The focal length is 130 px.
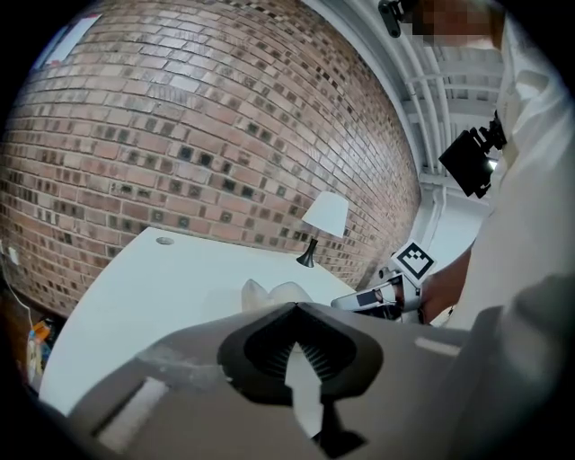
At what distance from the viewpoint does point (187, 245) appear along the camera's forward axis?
380mm

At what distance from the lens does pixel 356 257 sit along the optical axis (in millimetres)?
1135

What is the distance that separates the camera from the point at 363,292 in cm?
19.5

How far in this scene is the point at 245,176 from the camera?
1.623 ft

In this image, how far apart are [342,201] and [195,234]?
0.628m

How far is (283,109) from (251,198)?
0.415 m

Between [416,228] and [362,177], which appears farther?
[416,228]

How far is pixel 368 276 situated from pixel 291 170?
5.066ft

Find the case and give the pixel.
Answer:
(275, 294)

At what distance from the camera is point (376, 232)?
1.214 metres

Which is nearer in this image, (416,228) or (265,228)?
(265,228)

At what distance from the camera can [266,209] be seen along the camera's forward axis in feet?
1.920

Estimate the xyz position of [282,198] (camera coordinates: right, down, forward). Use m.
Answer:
(-0.034, -0.155, 0.605)

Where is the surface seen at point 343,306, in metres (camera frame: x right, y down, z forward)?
(0.089, 0.124, 0.200)

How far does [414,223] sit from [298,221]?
2.691m

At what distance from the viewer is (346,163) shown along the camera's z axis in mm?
736

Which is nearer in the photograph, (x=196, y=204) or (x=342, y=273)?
(x=196, y=204)

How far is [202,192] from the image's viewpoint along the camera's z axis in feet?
1.422
